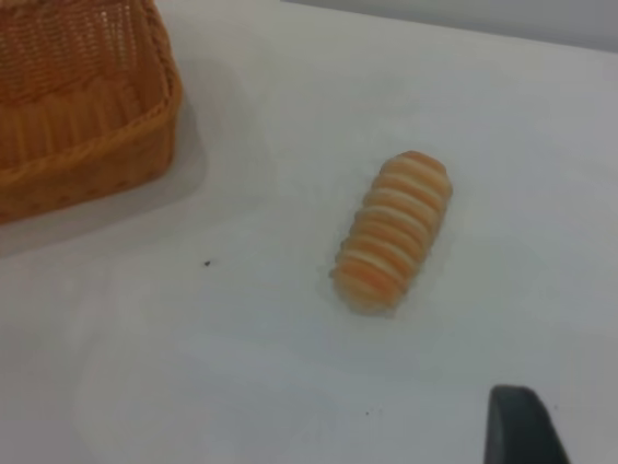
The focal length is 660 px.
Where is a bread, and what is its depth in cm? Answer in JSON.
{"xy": [385, 248], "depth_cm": 48.9}
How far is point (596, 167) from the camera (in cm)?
58.2
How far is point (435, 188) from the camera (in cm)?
52.8
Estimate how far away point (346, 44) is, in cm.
67.3
